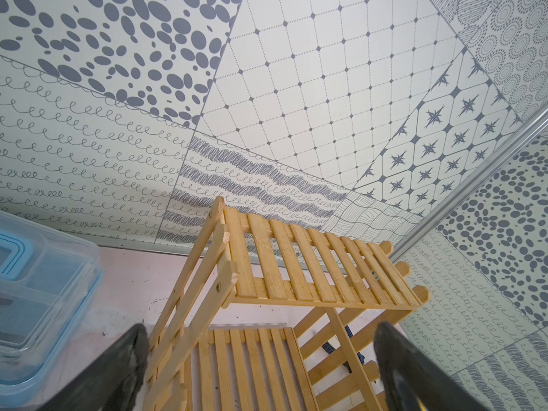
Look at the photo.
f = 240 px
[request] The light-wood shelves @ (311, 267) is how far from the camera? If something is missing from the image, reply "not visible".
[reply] Its depth is about 259mm.
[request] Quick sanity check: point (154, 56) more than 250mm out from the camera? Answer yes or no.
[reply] yes
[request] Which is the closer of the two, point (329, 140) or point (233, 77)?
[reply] Point (233, 77) is closest.
